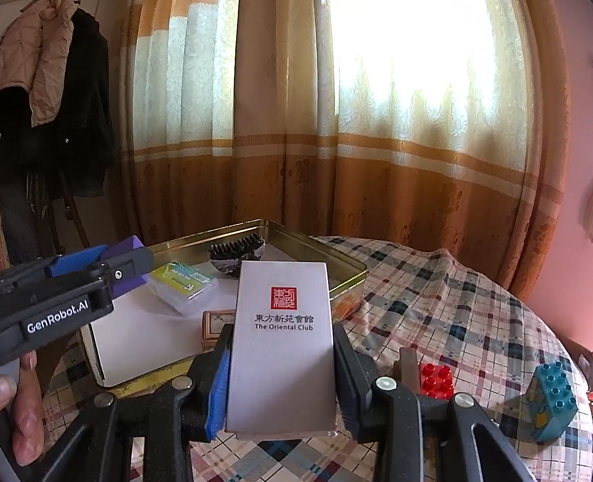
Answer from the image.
Query: Which is the more faraway one, the white box at 281,341 or the checked tablecloth at 454,302?
Result: The checked tablecloth.
Query: distance from camera to the red brick at 436,379? Report lengths in cm.
Result: It's 17.8 centimeters away.
Query: the depth at point 278,66? Report lengths in cm.
Result: Somewhere near 68.2 centimeters.
Query: What's the distance to point 173,293 from the camera position? Report lengths in cm.
Result: Roughly 25.7 centimeters.
Query: Estimate the distance from the camera to point 465,351. Report lengths in cm.
Result: Around 22.8 centimeters.
Query: does point 123,356 exceed 30 centimeters in distance from the camera
Result: no
Query: Depth to point 79,226, please. Report lengths in cm.
Result: 102.9 centimeters or so.
